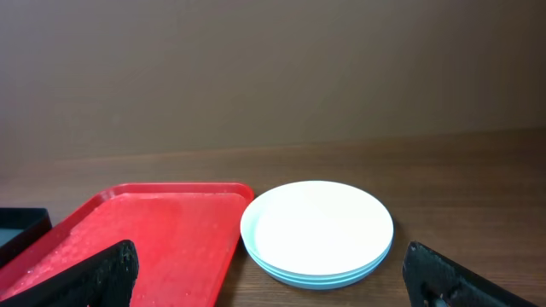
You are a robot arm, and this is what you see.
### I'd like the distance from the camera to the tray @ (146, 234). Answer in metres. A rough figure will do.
0.39

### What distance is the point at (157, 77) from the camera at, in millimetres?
604

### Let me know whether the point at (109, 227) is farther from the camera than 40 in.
no

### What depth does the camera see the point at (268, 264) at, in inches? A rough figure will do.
12

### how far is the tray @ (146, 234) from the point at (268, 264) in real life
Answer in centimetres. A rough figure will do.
20

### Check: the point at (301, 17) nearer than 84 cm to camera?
yes

